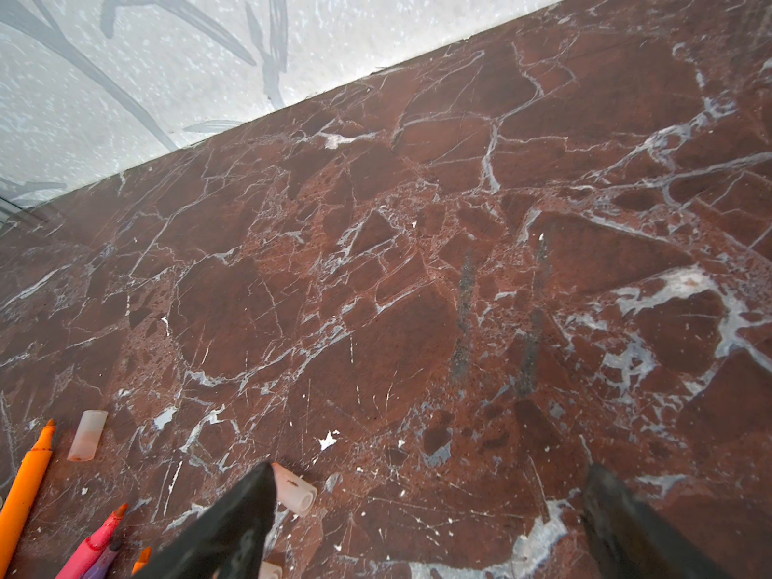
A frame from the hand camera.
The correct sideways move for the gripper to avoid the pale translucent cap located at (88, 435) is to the right.
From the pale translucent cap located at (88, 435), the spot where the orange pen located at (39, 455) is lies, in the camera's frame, 2.0 inches to the left, 0.8 inches down and 0.3 inches forward.
